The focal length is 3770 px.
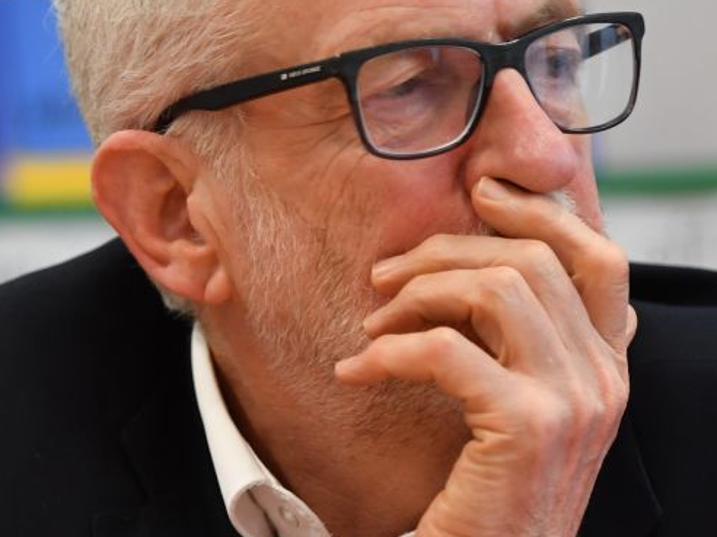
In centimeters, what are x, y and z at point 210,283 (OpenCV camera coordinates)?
(-11, 1, 292)

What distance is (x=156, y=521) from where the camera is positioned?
114 inches

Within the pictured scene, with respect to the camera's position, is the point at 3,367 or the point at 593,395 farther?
the point at 3,367

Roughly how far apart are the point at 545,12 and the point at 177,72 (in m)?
0.30

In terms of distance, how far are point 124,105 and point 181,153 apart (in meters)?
0.09

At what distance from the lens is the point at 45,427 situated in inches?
118

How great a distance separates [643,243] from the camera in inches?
201

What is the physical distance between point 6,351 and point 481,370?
65 centimetres

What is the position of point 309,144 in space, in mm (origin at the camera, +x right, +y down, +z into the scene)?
(-36, -90, 2754)

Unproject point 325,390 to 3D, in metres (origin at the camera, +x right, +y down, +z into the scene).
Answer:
(-0.02, 0.09, 2.83)

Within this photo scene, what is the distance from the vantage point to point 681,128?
593 cm

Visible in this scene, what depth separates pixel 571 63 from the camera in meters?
2.78

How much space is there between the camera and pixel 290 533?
286cm

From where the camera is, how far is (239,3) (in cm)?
277

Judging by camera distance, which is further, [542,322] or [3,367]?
[3,367]

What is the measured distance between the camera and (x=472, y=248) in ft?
8.61

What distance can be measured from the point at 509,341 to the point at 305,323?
299mm

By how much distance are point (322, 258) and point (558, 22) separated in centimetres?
25

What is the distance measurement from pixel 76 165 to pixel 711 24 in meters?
1.07

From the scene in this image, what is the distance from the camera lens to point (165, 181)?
2.97 meters
